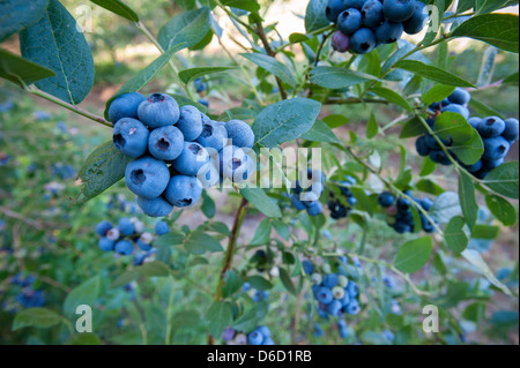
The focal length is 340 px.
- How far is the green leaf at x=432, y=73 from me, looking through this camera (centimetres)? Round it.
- 16 cm
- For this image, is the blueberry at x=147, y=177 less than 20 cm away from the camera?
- yes
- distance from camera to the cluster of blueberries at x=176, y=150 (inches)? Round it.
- 5 in
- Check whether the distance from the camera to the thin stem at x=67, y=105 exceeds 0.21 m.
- no
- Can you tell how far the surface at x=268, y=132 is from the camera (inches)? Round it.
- 6 in
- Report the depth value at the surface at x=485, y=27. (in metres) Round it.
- 0.14 m
